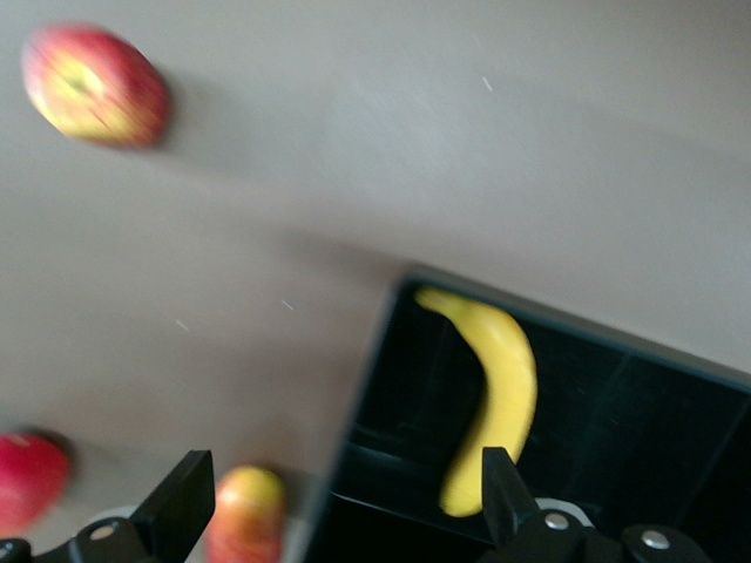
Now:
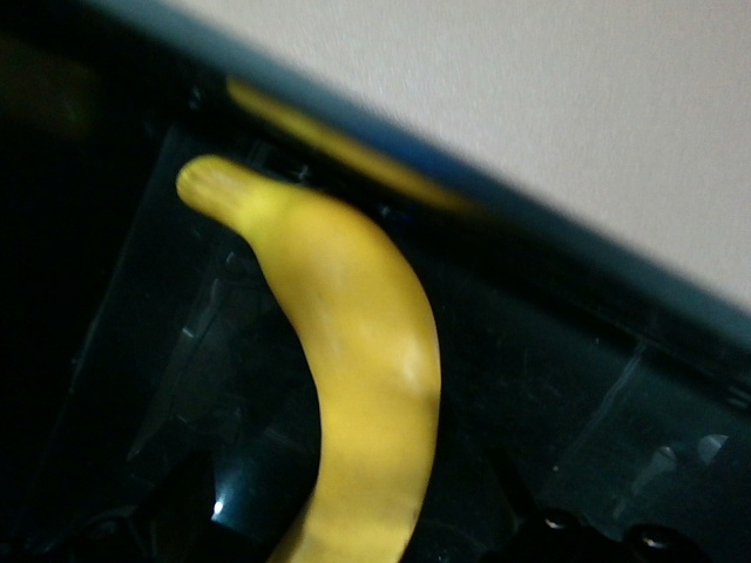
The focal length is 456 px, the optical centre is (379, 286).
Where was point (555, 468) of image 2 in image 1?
[583, 392]
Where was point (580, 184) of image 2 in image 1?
[577, 272]
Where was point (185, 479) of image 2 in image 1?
on the gripper
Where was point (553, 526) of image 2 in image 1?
on the gripper
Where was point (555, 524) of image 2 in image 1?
on the gripper
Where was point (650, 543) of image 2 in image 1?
on the gripper
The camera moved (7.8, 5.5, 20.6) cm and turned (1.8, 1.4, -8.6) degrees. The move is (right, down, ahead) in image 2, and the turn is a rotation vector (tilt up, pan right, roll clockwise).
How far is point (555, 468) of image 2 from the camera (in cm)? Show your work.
Match in image 1: (583, 392)
Lens distortion: small
Corrected for the turn = (583, 392) rotated by (-1.8, -1.4, 8.6) degrees = (552, 435)
Parallax in y = 435 − 468 = -33 px
Pixels from centre = 435 − 286 = 149 px
Depth = (focal length × move down − pixels from centre × move ahead) ÷ parallax = (456 × 5.5 − 149 × 20.6) ÷ (-33) = (2508 − 3069.4) ÷ (-33) = -561.4 ÷ (-33) = 17.0 cm
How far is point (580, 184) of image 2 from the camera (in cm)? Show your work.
Match in image 1: (577, 272)
Lens distortion: small
Corrected for the turn = (577, 272) rotated by (-1.8, -1.4, 8.6) degrees = (563, 315)
Parallax in y = 315 − 184 = 131 px
Pixels from centre = 315 − 286 = 29 px
Depth = (focal length × move down − pixels from centre × move ahead) ÷ parallax = (456 × 5.5 − 29 × 20.6) ÷ 131 = (2508 − 597.4) ÷ 131 = 1910.6 ÷ 131 = 14.6 cm
